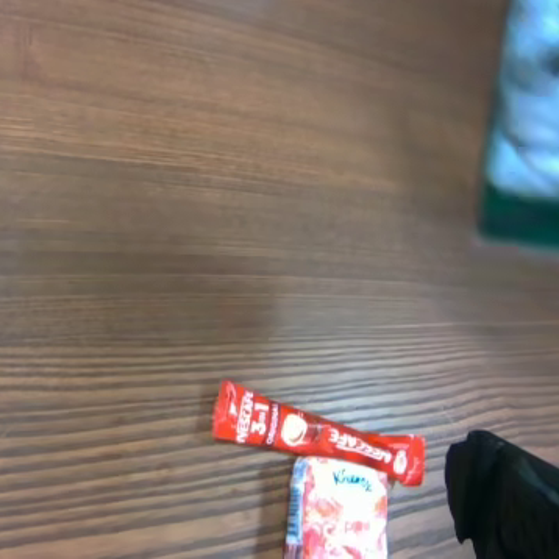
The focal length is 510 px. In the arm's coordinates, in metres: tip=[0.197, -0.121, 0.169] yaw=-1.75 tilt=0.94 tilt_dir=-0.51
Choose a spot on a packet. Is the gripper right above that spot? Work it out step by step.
Packet: at (338, 505)
Where the gripper would land: (63, 482)
Offset right in the image ≈ 0.146 m
Offset up in the image ≈ -0.009 m
Image right, in the arm's axes = (cos(yaw), sin(yaw)) = (cos(-1.75), sin(-1.75)) = (-0.178, -0.984)
Image up, in the arm's axes = (-sin(yaw), cos(yaw)) = (0.984, -0.178)
Move = offset right × image right + offset up × image up = 0.146 × (-0.178, -0.984) + (-0.009) × (0.984, -0.178) = (-0.035, -0.142) m
New position = tip + move = (0.197, -0.121) + (-0.035, -0.142) = (0.162, -0.263) m
Distance to move = √((-0.035)² + (-0.142)²) = 0.146 m
Lined up (within 0.02 m)? 0.146 ≥ 0.02, so no
